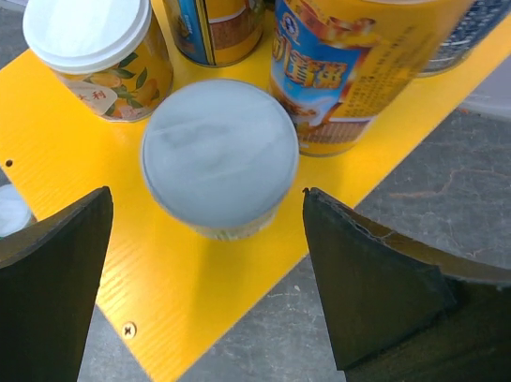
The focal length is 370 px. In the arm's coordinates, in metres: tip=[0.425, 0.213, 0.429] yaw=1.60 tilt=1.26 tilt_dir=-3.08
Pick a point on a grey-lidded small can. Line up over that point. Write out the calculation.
Grey-lidded small can: pixel (217, 155)
Spot straight below the gripper: (206, 199)
Offset right in the image ~ 0.006 m
Offset up in the image ~ 0.018 m
Image right, in the arm's axes = (cos(yaw), sin(yaw)) = (cos(1.60), sin(1.60)) = (-0.029, 1.000)
Image up, in the arm's axes = (-sin(yaw), cos(yaw)) = (-1.000, -0.029)
Move = offset right * image right + offset up * image up = 0.006 * (-0.029, 1.000) + 0.018 * (-1.000, -0.029) = (-0.018, 0.005) m
Target = tip + move = (0.425, 0.213) + (-0.018, 0.005) = (0.407, 0.218) m
Length of the move = sqrt((-0.018)**2 + 0.005**2) = 0.019 m
Lined up before moving (within 0.02 m)? 0.019 < 0.02, so yes
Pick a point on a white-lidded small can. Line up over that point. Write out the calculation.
White-lidded small can: pixel (89, 17)
Spot straight below the gripper: (206, 199)
Offset right in the image ~ -0.056 m
Offset up in the image ~ 0.091 m
Image right, in the arm's axes = (cos(yaw), sin(yaw)) = (cos(1.60), sin(1.60)) = (-0.029, 1.000)
Image up, in the arm's axes = (-sin(yaw), cos(yaw)) = (-1.000, -0.029)
Move = offset right * image right + offset up * image up = -0.056 * (-0.029, 1.000) + 0.091 * (-1.000, -0.029) = (-0.089, -0.059) m
Target = tip + move = (0.425, 0.213) + (-0.089, -0.059) = (0.336, 0.154) m
Length of the move = sqrt((-0.089)**2 + (-0.059)**2) = 0.107 m
Lined up before moving (within 0.02 m)? 0.107 >= 0.02, so no
